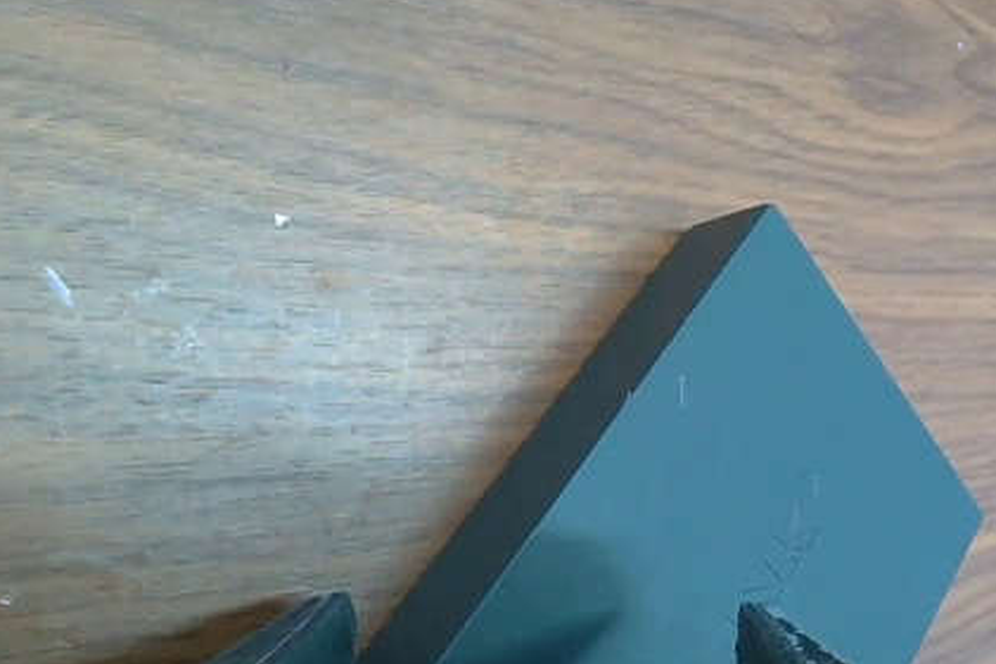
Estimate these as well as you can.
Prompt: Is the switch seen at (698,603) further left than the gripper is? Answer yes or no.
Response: no

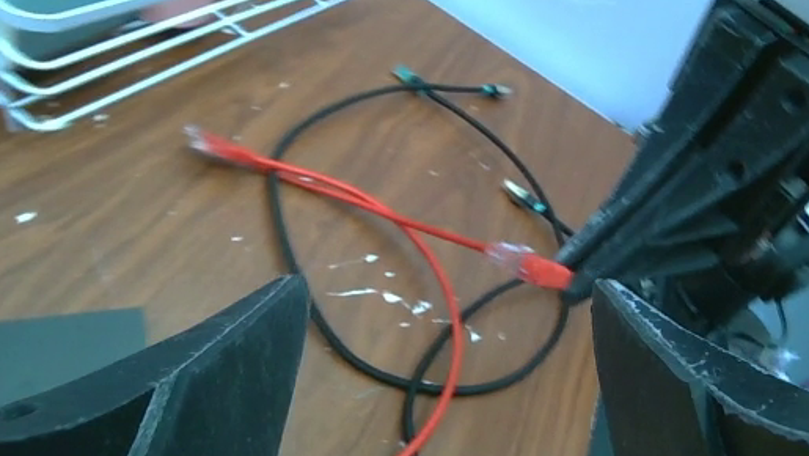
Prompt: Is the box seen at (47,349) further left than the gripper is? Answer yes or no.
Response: yes

